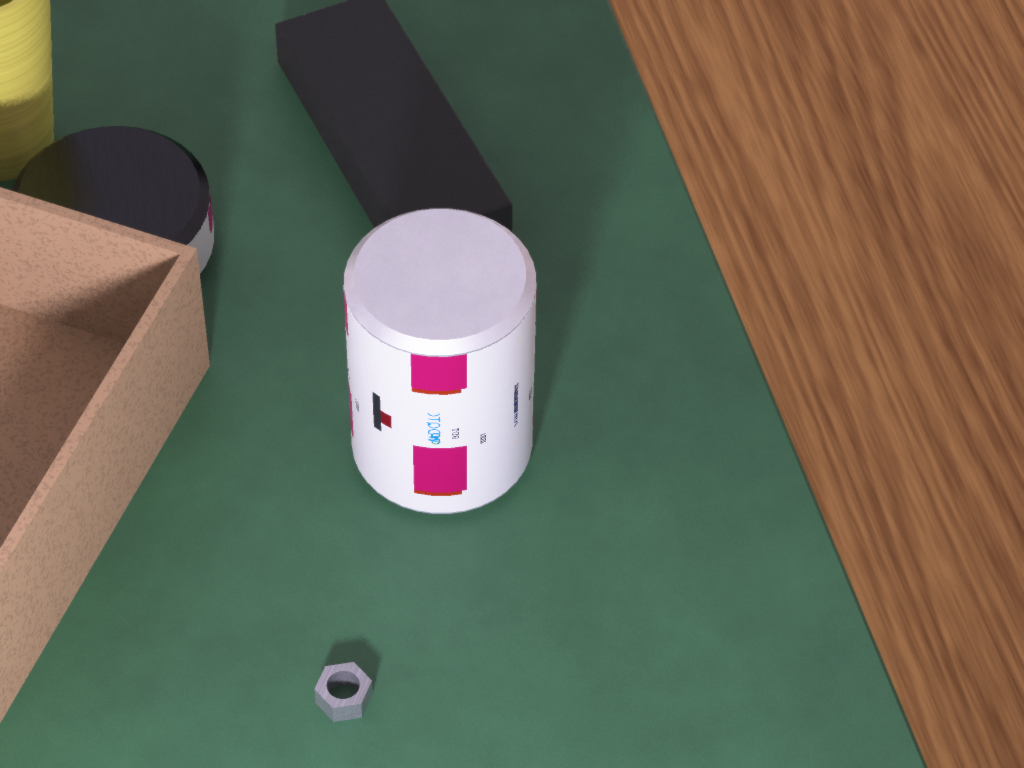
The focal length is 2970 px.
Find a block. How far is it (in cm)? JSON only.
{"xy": [384, 114], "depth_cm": 130.1}
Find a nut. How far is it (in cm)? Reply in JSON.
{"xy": [340, 678], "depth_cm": 114.5}
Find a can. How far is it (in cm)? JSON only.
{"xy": [440, 359], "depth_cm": 111.8}
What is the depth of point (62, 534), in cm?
114.0
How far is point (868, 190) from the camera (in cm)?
232.5
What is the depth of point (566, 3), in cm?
138.3
